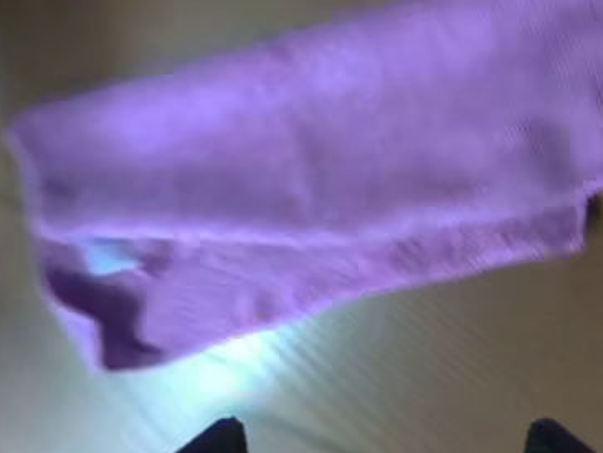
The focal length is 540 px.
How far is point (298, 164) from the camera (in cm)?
25.7
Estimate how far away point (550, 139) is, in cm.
23.2
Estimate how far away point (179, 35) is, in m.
0.253
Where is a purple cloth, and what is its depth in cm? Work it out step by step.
Location: (375, 156)
Edge pixels: (336, 24), (407, 287)
Size in pixels = sqrt((407 - 336)**2 + (287 - 24)**2) = 272 px
Physical size ~ 12.5 cm
Depth = focal length * physical size / size in pixels = 540 * 12.5 / 272 = 24.8 cm
